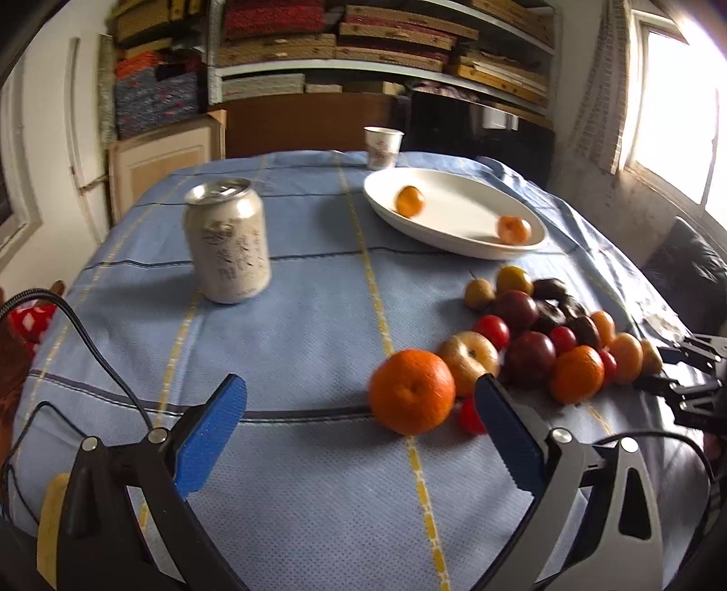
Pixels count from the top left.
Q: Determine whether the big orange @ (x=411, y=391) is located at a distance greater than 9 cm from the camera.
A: Yes.
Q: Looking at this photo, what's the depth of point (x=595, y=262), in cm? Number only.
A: 30.1
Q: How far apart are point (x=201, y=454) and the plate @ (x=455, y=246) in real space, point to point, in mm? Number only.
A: 259
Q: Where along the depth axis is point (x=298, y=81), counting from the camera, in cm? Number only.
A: 99.3
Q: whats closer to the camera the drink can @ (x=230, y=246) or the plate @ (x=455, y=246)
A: drink can
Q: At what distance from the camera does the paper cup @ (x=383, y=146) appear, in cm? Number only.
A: 47.2
